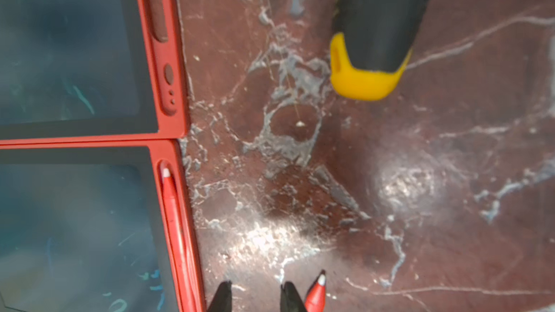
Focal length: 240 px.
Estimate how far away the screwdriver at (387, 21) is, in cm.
6.8
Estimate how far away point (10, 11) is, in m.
0.130
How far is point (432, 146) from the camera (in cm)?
9.2
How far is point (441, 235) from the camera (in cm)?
9.9
